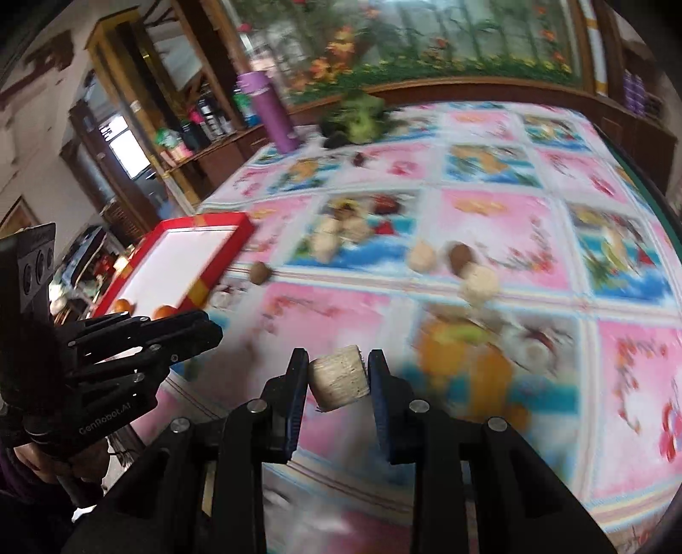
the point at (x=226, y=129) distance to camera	1.443 metres
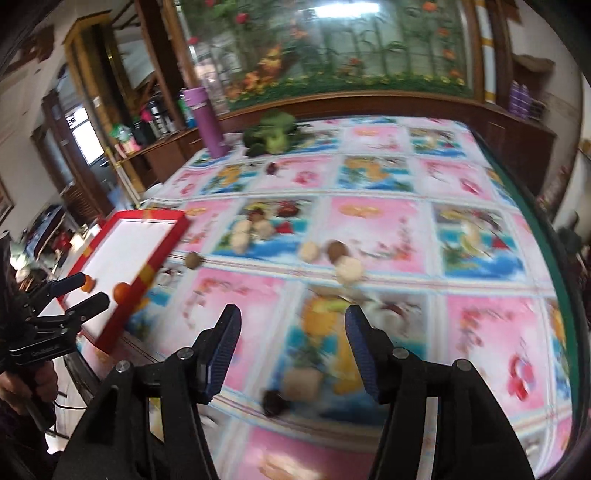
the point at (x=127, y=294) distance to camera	0.245 metres
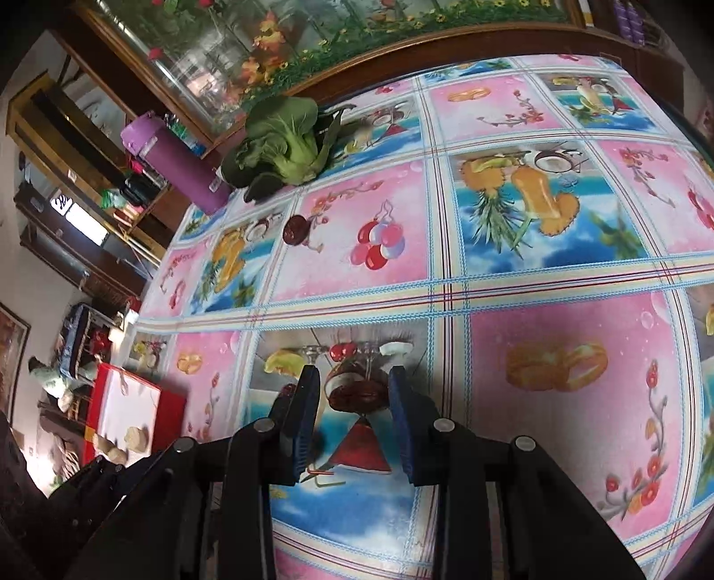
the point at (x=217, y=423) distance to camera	0.176 metres
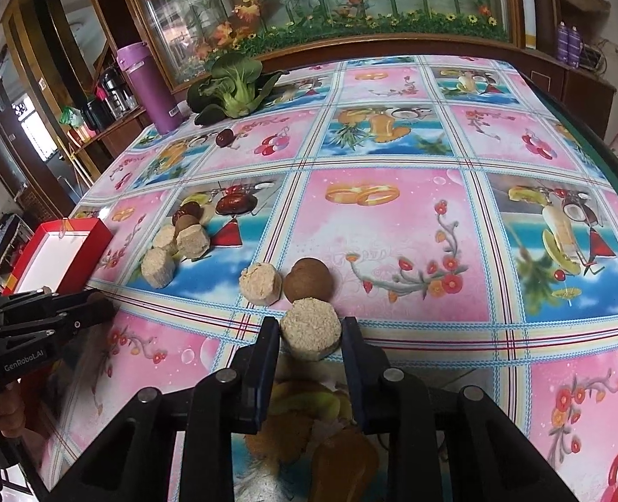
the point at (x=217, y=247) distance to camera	0.191 metres
